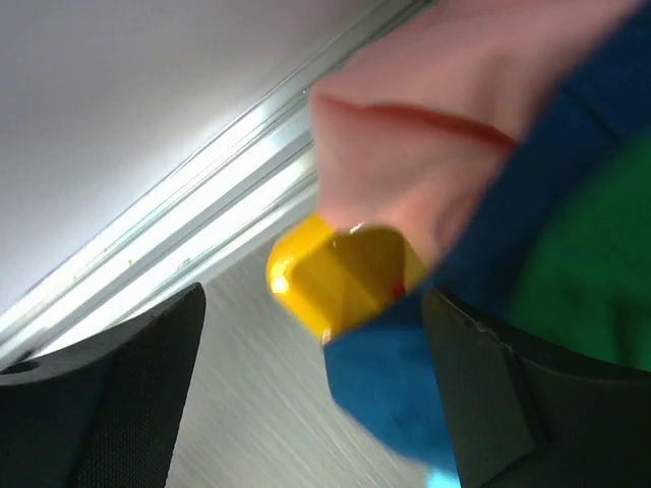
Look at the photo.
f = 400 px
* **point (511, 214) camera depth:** 0.112 meters
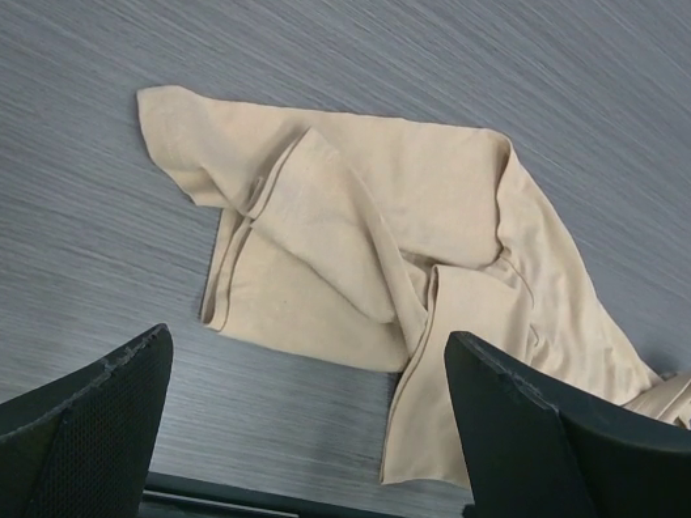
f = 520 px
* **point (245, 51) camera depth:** 0.334 meters
